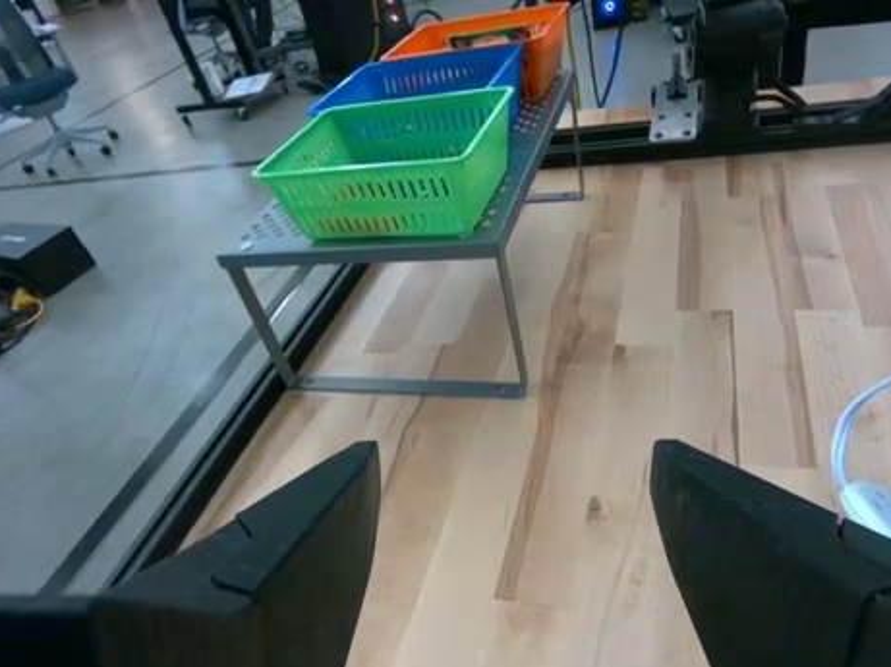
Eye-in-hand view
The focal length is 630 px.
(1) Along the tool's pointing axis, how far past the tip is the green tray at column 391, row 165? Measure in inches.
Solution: 11.0
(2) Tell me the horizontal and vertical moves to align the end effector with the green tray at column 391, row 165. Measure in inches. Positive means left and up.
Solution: (+2.1, +1.3)
